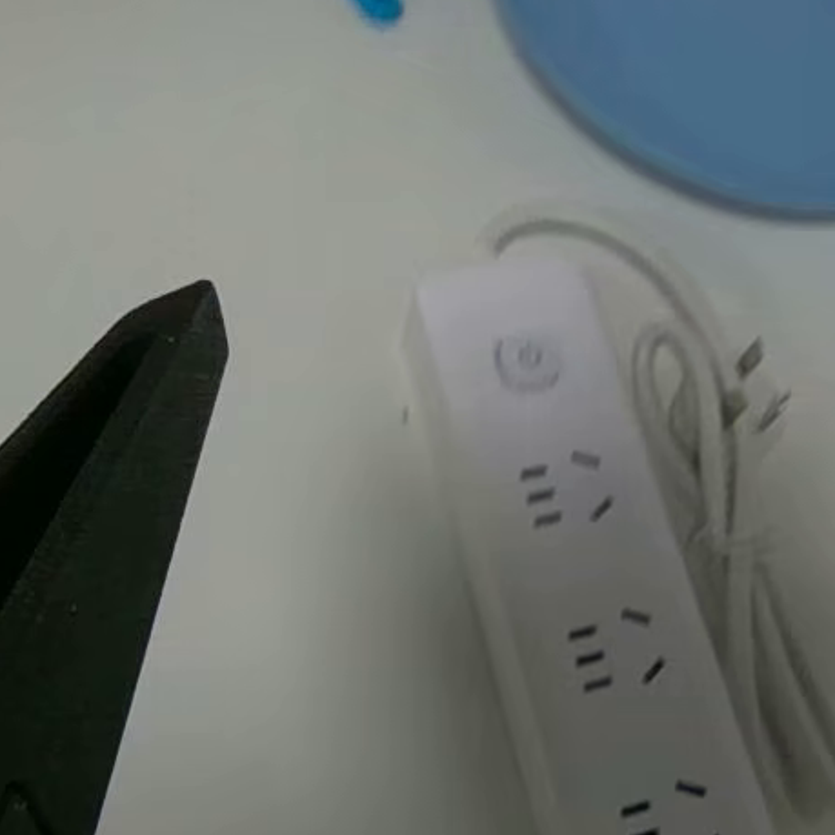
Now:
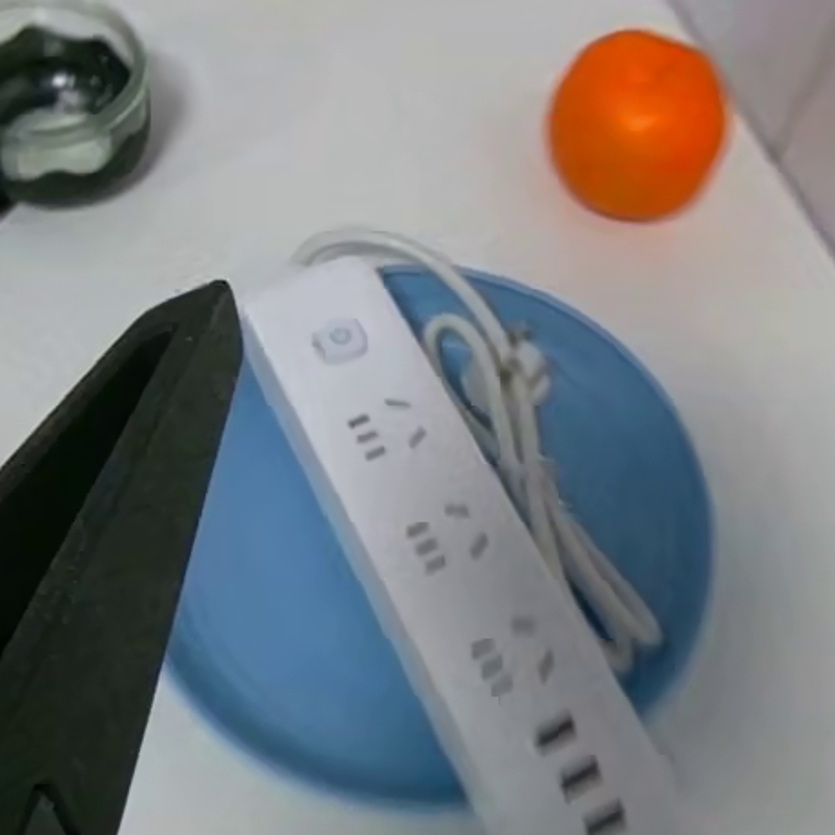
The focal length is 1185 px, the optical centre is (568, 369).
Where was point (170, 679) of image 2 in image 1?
[513, 54]
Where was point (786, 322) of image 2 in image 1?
out of view
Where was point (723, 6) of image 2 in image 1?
out of view
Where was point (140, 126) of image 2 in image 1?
out of view
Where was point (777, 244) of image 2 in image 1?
out of view
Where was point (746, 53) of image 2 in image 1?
out of view
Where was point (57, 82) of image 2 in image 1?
out of view
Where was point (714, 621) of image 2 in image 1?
out of view
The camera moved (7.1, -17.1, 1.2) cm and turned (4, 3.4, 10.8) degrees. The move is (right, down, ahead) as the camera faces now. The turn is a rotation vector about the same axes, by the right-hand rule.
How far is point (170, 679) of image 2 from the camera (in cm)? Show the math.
Match in image 1: (513, 54)
Lens distortion: small
With the camera's turn undone = (513, 54) rotated by (-4, -3.4, -10.8) degrees = (394, 161)
Disparity in y = 161 − 679 = -518 px
Pixels from centre = 161 − 369 = -208 px
Depth = (focal length × move down − pixels from centre × move ahead) ÷ disparity = (1185 × (-17.1) − (-208) × 1.2) ÷ (-518) = (-20263.5 − (-249.6)) ÷ (-518) = -20013.9 ÷ (-518) = 38.6 cm
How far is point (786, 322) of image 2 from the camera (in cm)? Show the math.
Match in image 1: out of view, so can't triangulate
Depth ≈ 51.9 cm
